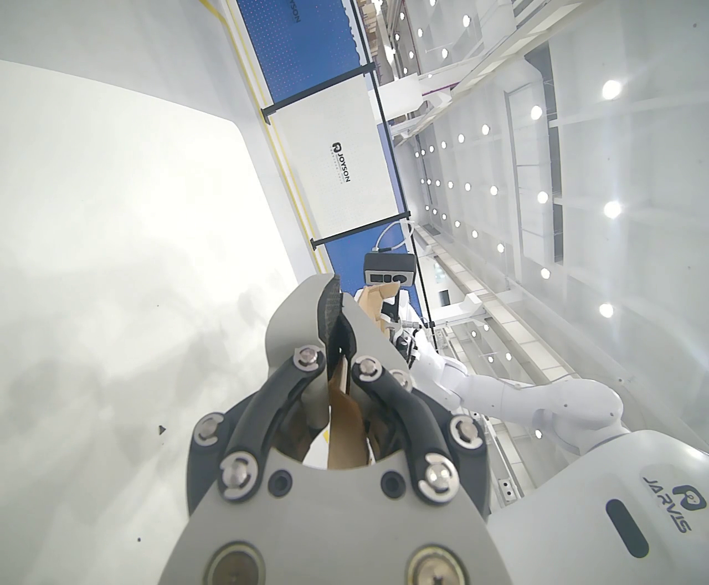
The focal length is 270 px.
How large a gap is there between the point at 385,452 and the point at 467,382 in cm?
58.5

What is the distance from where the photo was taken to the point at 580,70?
10.126ft

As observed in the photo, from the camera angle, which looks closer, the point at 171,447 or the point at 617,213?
the point at 171,447

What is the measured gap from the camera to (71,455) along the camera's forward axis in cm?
16.0

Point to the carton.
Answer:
[380,298]

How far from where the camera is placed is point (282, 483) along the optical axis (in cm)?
6.0

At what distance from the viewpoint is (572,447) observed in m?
0.47

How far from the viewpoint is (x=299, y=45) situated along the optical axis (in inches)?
92.26

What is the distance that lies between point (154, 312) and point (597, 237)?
525.3 centimetres

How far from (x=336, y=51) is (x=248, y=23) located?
2.908ft

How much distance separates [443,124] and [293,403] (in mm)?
8026

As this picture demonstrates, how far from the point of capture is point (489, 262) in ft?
20.59

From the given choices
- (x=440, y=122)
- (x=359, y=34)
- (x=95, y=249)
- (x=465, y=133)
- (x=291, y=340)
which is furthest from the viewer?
(x=440, y=122)

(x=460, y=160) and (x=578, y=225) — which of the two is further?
(x=460, y=160)

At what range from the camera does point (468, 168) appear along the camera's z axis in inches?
240.34

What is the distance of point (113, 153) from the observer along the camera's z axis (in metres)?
0.25

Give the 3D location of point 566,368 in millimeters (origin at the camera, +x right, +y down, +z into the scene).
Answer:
(3910, 1208, 4342)

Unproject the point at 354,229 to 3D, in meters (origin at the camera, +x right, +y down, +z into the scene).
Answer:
(0.180, -0.787, 3.057)
